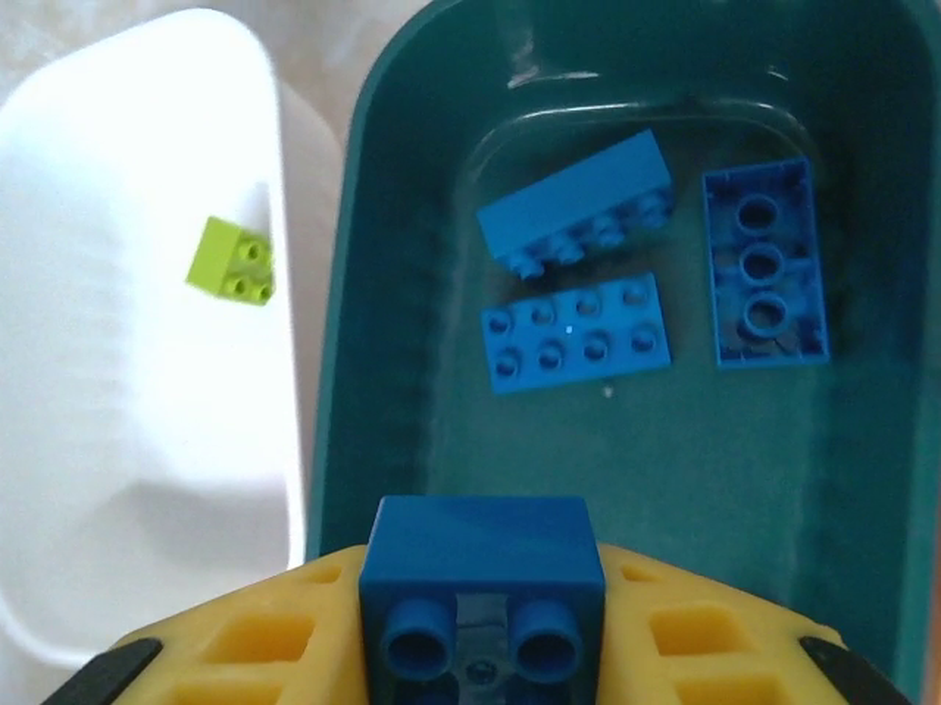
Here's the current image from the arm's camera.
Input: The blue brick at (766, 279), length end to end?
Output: I'd put the blue brick at (766, 279) at 6.4 cm.
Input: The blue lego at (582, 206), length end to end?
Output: I'd put the blue lego at (582, 206) at 6.2 cm.
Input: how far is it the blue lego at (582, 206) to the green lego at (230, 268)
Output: That's roughly 15.0 cm.
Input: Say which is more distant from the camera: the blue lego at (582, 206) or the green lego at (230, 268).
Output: The green lego, it's more distant.
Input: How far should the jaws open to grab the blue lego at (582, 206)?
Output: I'd put it at 3.0 cm.
